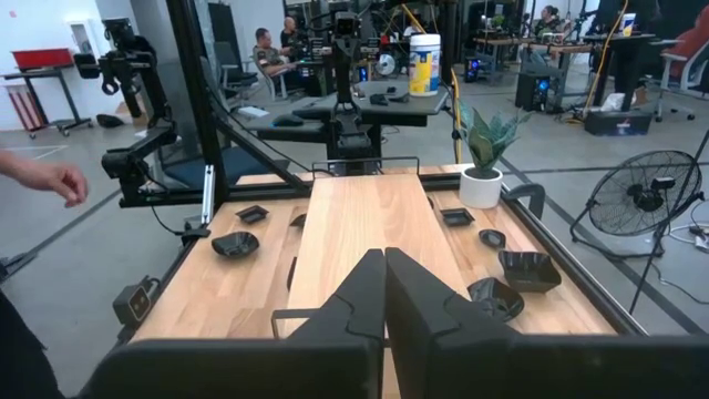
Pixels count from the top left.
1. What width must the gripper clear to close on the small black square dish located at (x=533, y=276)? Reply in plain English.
3.3 inches or so.
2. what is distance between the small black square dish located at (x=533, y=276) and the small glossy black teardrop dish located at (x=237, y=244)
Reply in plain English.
About 21.5 inches apart.
